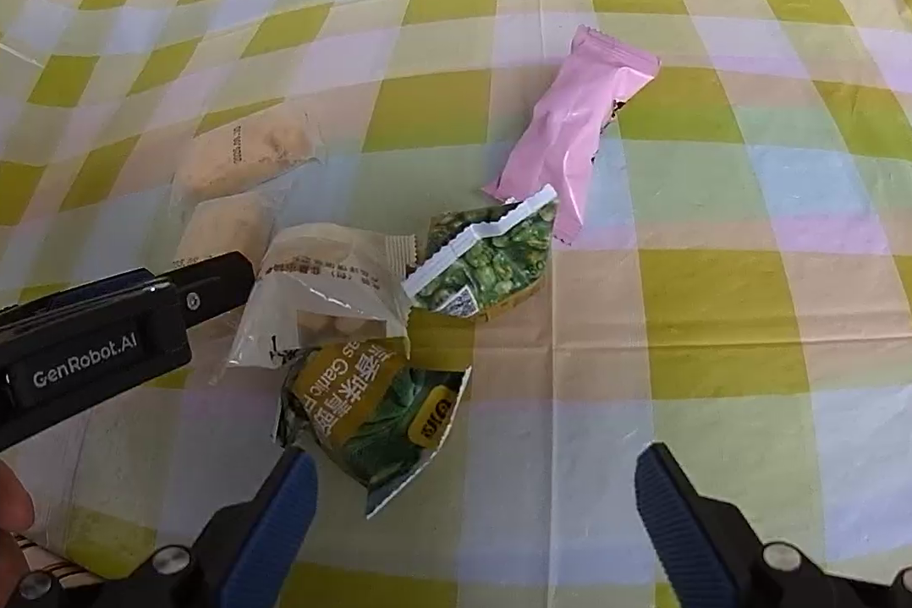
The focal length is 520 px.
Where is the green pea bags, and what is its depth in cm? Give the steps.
Location: (370, 407)
Edges: (307, 352), (434, 454)
Size in the image = sqrt((434 - 307)**2 + (454 - 352)**2) = 163 px
Real size ~ 4.9 cm
Depth = focal length * real size / size in the image = 520 * 4.9 / 163 = 15.6 cm
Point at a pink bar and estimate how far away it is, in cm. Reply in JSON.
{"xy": [573, 137], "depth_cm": 17.9}
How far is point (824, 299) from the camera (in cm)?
16.0
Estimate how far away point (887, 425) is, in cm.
13.5
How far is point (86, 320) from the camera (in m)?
0.088
